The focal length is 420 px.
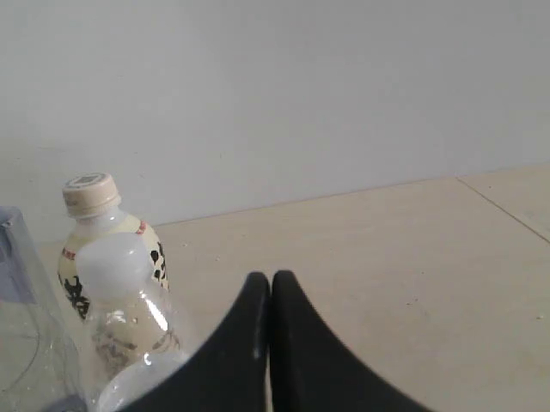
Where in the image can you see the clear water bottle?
(129, 326)

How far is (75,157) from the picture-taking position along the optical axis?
0.63 metres

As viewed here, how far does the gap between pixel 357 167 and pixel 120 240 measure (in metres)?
0.53

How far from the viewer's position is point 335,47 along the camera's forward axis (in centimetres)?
59.3

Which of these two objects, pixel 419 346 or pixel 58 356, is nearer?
pixel 58 356

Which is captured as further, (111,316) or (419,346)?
(419,346)

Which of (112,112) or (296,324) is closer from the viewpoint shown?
(296,324)

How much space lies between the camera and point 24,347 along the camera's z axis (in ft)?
0.91

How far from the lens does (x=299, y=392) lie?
6.5 centimetres

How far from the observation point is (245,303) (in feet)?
0.32

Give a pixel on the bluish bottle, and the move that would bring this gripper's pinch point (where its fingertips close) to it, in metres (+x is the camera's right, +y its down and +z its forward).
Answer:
(17, 284), offset (-0.158, 0.027, 0.144)

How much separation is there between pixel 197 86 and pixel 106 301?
0.45 meters

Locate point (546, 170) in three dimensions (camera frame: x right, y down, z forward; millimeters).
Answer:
(437, -30, 687)

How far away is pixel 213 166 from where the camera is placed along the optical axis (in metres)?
0.66

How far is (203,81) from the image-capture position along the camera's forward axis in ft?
1.96

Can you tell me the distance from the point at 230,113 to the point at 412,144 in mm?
291

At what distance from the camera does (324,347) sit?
8.1cm

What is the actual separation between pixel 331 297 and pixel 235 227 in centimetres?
22.9

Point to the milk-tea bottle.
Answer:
(98,233)

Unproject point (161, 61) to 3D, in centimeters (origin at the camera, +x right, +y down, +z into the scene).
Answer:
(-15.2, -17.4, 57.9)
